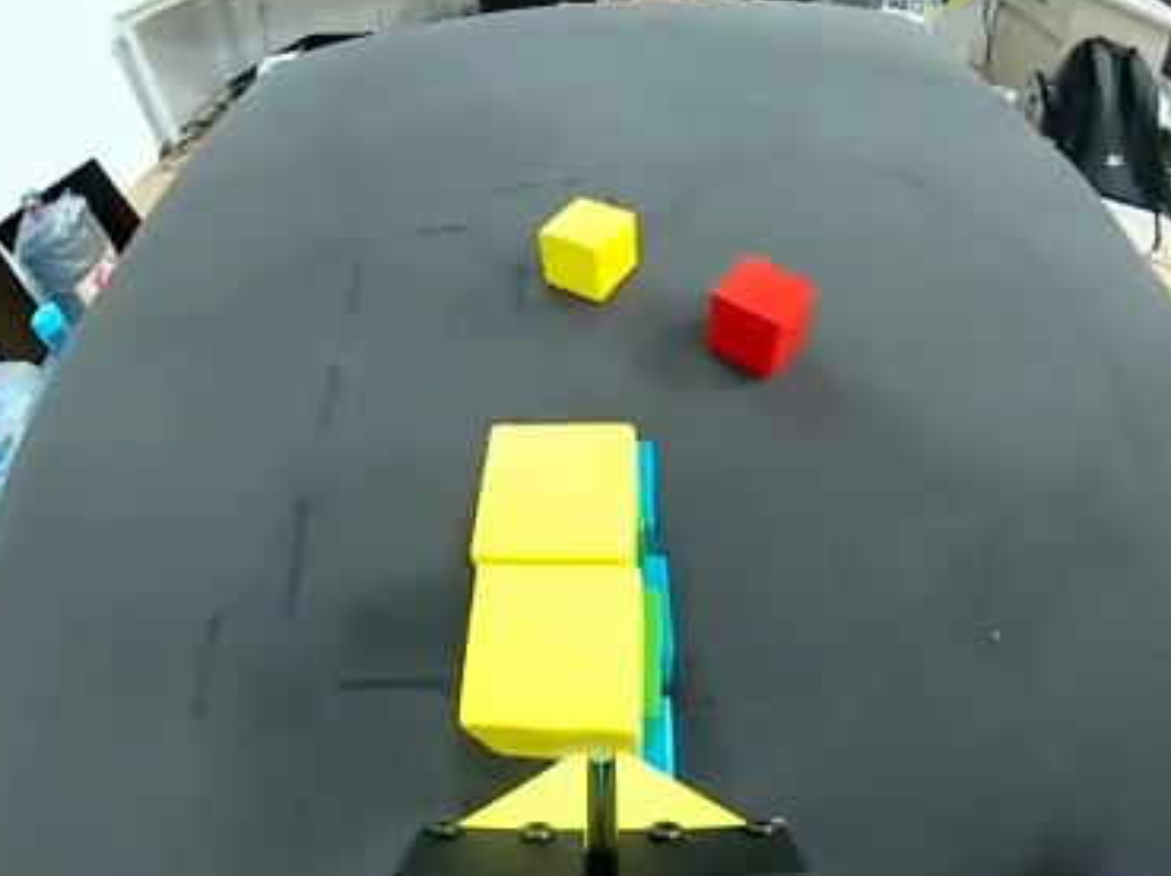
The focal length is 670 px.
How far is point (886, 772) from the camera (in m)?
0.177
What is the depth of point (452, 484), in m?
0.241
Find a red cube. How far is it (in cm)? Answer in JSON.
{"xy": [763, 303], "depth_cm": 23.7}
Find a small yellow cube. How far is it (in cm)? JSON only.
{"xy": [556, 506], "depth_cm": 12.8}
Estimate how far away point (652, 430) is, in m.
0.247
